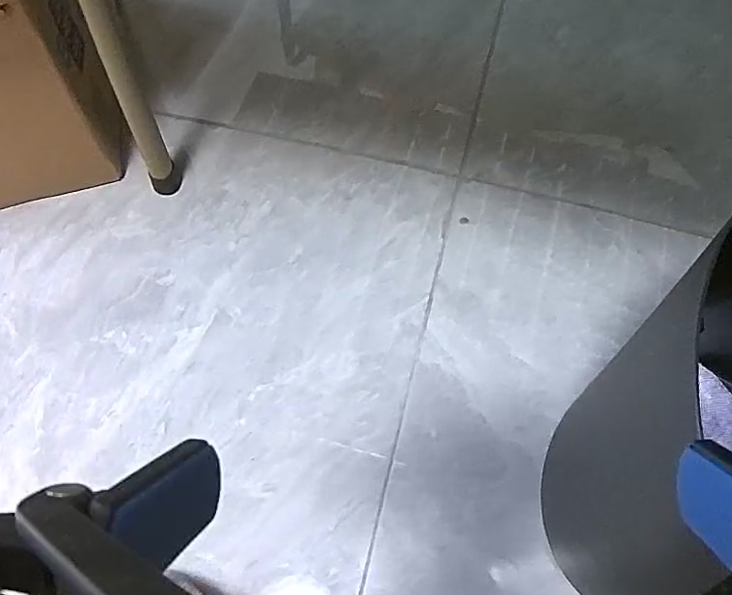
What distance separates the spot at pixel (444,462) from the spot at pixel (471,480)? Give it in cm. 2.2
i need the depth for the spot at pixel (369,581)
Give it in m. 0.443
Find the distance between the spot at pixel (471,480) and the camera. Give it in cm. 46.5
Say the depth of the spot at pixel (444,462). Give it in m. 0.470
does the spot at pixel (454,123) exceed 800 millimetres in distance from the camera nope
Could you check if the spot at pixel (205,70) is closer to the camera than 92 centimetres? yep
